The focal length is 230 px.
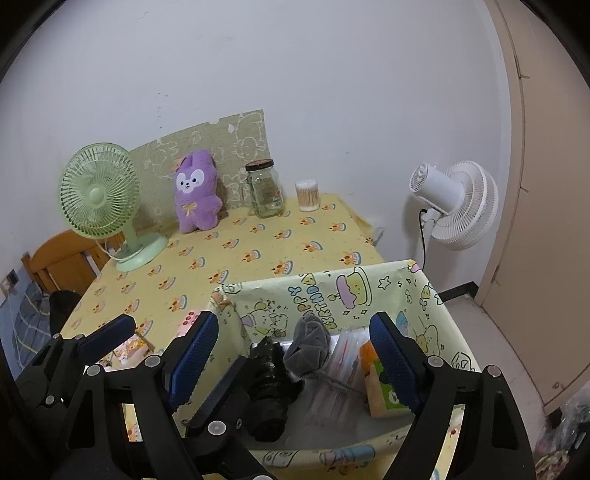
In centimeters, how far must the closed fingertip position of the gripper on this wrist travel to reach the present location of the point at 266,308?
9.3

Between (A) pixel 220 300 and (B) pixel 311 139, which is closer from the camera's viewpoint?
(A) pixel 220 300

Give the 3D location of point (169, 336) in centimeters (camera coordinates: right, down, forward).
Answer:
(-18.2, 12.1, 28.4)

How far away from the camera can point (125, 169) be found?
36.4 cm

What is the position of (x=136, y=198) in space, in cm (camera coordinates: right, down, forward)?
(-35.5, -12.7, 41.4)

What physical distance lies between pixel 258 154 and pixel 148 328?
52.3cm

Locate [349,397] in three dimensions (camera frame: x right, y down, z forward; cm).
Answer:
(4.8, 12.2, 16.4)

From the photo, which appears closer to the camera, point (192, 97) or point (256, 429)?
point (256, 429)

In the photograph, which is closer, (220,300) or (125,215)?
(220,300)

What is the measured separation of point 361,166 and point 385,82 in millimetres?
292

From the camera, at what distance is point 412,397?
61 millimetres

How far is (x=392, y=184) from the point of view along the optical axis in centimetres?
68.5

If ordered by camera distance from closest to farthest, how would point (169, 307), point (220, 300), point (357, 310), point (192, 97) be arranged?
point (220, 300) → point (357, 310) → point (169, 307) → point (192, 97)

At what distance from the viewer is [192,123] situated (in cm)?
52.2

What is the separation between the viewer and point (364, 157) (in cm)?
62.9

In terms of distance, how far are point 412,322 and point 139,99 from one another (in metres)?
0.81

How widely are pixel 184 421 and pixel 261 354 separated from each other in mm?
109

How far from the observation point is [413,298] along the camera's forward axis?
0.616 feet

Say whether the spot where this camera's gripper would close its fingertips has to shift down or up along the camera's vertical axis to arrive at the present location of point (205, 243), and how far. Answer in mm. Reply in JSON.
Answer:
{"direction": "up", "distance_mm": 62}

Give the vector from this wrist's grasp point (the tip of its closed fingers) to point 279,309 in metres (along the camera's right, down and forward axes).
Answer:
(-0.015, 0.016, 0.086)

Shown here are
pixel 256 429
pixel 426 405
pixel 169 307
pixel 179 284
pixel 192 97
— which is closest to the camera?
pixel 426 405

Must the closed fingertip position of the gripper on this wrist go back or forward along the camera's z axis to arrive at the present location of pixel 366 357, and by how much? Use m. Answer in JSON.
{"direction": "forward", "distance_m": 0.046}

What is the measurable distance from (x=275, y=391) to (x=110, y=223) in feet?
1.57

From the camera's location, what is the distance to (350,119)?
1.851 ft

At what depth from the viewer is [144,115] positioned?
1.555 feet

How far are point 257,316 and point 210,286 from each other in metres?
0.18

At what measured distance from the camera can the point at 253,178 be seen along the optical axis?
0.53m
